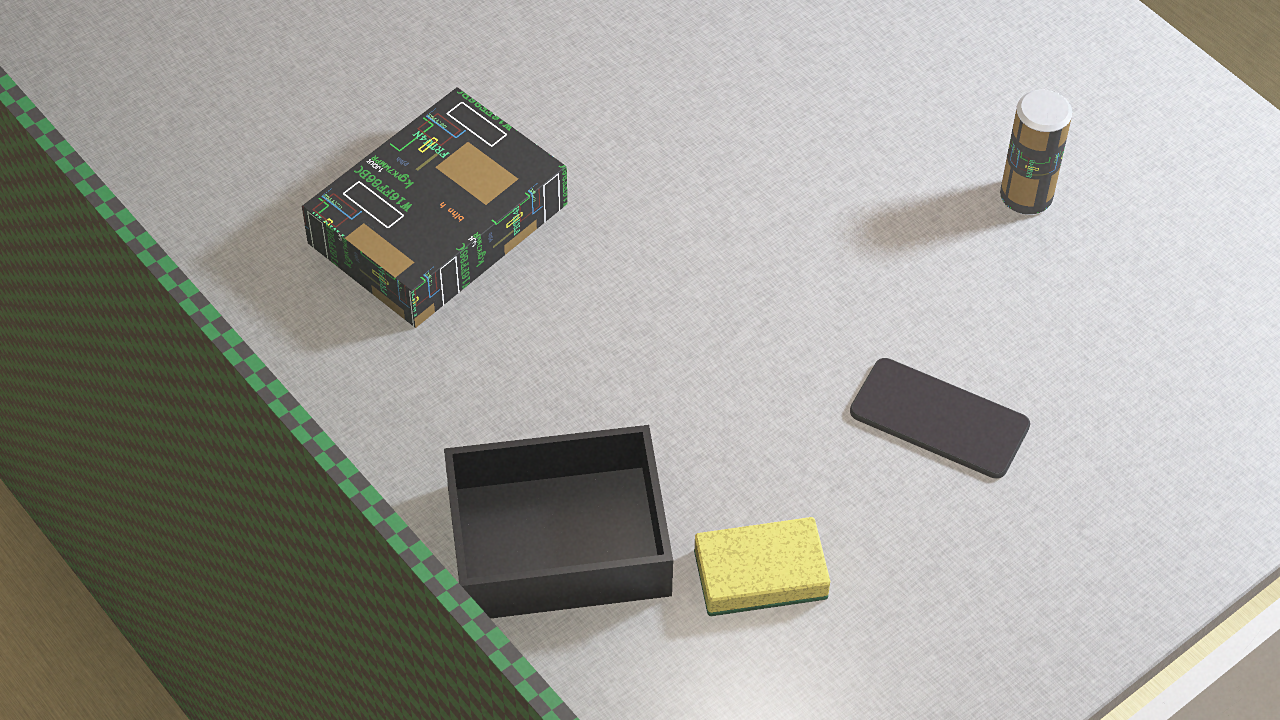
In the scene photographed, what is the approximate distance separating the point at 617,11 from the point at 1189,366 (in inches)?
28.07

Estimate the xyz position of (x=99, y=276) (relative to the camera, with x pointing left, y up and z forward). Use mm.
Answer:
(468, 72, 2121)

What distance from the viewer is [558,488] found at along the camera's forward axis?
7.343 ft

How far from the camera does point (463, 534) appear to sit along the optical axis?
2.209 m

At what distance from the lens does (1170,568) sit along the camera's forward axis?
86.49 inches

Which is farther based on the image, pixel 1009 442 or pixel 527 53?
pixel 527 53

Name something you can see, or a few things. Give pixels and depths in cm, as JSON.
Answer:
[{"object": "box", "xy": [435, 206], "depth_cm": 235.8}, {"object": "sponge", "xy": [761, 566], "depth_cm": 216.1}]

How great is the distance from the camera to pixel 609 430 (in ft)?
7.234

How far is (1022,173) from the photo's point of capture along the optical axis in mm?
2383

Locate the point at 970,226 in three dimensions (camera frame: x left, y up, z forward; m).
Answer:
(-0.327, 0.132, 2.425)

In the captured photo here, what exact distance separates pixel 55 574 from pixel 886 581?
4.372ft

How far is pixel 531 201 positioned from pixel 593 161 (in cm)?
12.0

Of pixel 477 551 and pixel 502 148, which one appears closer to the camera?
pixel 477 551

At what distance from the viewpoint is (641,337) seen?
2.342 m

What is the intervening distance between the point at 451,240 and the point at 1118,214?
66.4 cm

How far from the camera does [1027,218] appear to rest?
2.432 m

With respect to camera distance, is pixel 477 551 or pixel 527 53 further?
pixel 527 53

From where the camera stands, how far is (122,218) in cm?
199.8
